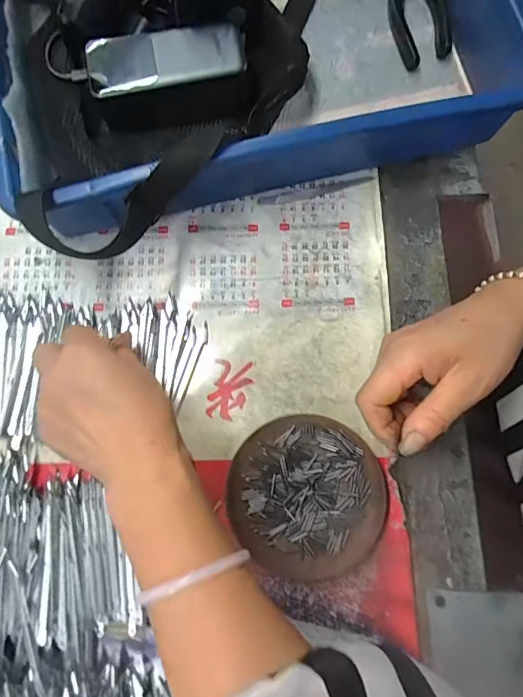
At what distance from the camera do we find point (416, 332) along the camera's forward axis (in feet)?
0.871

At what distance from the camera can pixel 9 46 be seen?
1.162 feet

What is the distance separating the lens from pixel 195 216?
383 millimetres

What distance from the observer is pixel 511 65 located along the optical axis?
1.142 ft

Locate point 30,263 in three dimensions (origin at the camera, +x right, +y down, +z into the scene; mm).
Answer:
(-203, -75, 373)

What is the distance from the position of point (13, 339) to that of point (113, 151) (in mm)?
182

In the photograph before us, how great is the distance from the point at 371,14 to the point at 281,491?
454 millimetres

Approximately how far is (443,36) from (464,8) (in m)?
0.032

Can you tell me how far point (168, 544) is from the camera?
0.730ft

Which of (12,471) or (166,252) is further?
(166,252)

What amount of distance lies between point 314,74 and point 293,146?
13.5cm

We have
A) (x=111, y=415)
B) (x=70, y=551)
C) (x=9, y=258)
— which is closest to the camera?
(x=111, y=415)

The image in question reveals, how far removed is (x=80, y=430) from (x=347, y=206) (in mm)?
287

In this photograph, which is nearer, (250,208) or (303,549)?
(303,549)

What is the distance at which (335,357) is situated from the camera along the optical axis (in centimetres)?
36.0

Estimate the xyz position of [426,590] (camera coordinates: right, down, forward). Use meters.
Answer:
(0.124, 0.182, 0.320)

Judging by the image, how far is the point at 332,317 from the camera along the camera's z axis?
365mm

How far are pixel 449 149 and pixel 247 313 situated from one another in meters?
0.229

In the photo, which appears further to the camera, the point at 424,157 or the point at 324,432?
the point at 424,157

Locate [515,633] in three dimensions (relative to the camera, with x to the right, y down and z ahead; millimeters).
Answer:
(184, 206, 307)

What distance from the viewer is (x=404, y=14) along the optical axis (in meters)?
0.413

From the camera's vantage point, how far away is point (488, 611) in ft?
1.028

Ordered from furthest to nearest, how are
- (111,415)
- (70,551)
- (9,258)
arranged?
(9,258) → (70,551) → (111,415)
